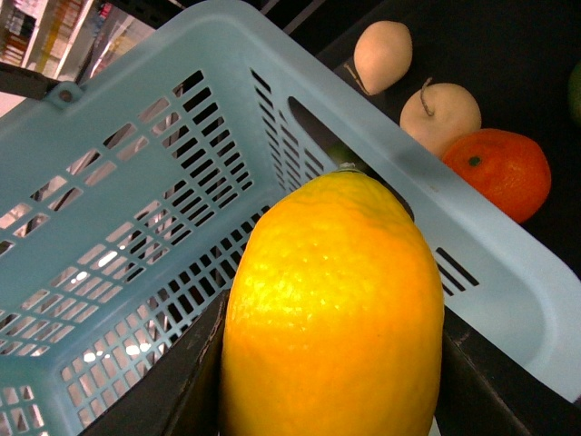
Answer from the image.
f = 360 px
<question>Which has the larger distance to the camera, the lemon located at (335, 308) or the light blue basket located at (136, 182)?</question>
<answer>The light blue basket</answer>
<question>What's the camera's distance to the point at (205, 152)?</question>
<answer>About 32.3 centimeters</answer>
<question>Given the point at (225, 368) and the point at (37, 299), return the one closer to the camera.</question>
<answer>The point at (225, 368)</answer>
